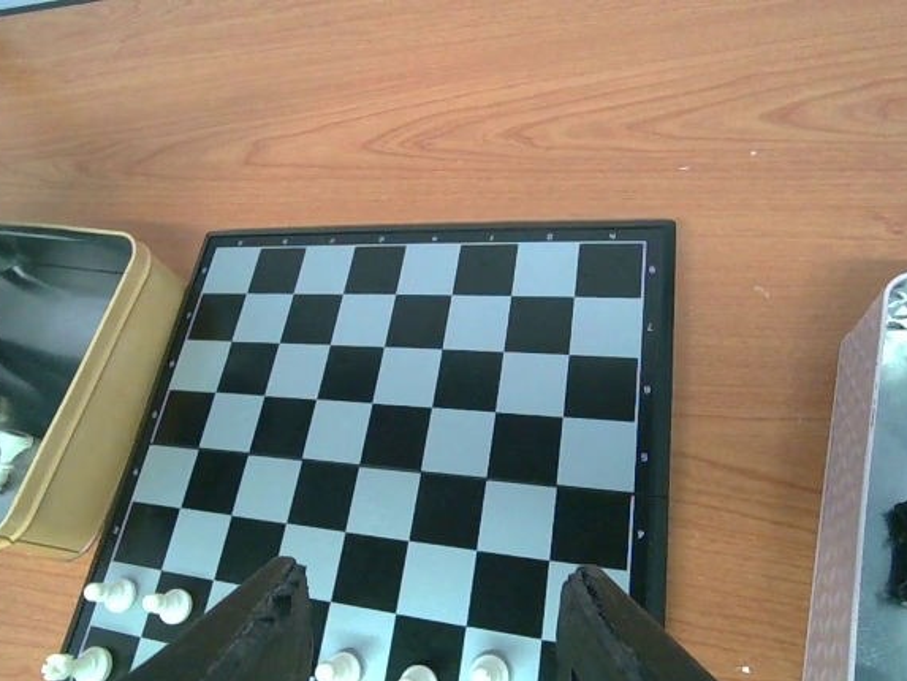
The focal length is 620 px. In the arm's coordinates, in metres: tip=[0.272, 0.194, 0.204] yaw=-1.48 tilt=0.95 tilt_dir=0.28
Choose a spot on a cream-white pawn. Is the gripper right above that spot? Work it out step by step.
Cream-white pawn: at (89, 669)
Where the gripper would land: (561, 637)
Error right in the picture: about -0.216 m
Error up in the picture: about -0.013 m
Picture right, in the arm's axes = (cos(yaw), sin(yaw)) = (cos(-1.48), sin(-1.48)) = (0.091, -0.996)
Picture up, in the arm's axes = (-sin(yaw), cos(yaw)) = (0.996, 0.091)
Move = error right * picture right + error up * picture up = -0.216 * (0.091, -0.996) + (-0.013) * (0.996, 0.091) = (-0.033, 0.214) m
Target = tip + move = (0.272, 0.194) + (-0.033, 0.214) = (0.239, 0.408) m
Distance to move = sqrt((-0.033)^2 + 0.214^2) = 0.217 m
Lined up (within 0.02 m)? 0.217 >= 0.02, so no
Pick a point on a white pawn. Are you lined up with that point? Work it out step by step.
White pawn: at (117, 594)
Where the gripper would land: (561, 637)
Error right in the picture: about -0.210 m
Error up in the picture: about 0.020 m
Picture right, in the arm's axes = (cos(yaw), sin(yaw)) = (cos(-1.48), sin(-1.48)) = (0.091, -0.996)
Picture up, in the arm's axes = (-sin(yaw), cos(yaw)) = (0.996, 0.091)
Move = error right * picture right + error up * picture up = -0.210 * (0.091, -0.996) + 0.020 * (0.996, 0.091) = (0.001, 0.211) m
Target = tip + move = (0.272, 0.194) + (0.001, 0.211) = (0.273, 0.405) m
Distance to move = sqrt(0.001^2 + 0.211^2) = 0.211 m
Lined up (within 0.02 m)? 0.211 >= 0.02, so no
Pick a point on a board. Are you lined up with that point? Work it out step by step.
Board: at (423, 412)
Where the gripper would land: (561, 637)
Error right in the picture: about -0.057 m
Error up in the picture: about 0.103 m
Picture right, in the arm's axes = (cos(yaw), sin(yaw)) = (cos(-1.48), sin(-1.48)) = (0.091, -0.996)
Picture up, in the arm's axes = (-sin(yaw), cos(yaw)) = (0.996, 0.091)
Move = error right * picture right + error up * picture up = -0.057 * (0.091, -0.996) + 0.103 * (0.996, 0.091) = (0.097, 0.066) m
Target = tip + move = (0.272, 0.194) + (0.097, 0.066) = (0.369, 0.260) m
Distance to move = sqrt(0.097^2 + 0.066^2) = 0.117 m
Lined up (within 0.02 m)? 0.117 >= 0.02, so no
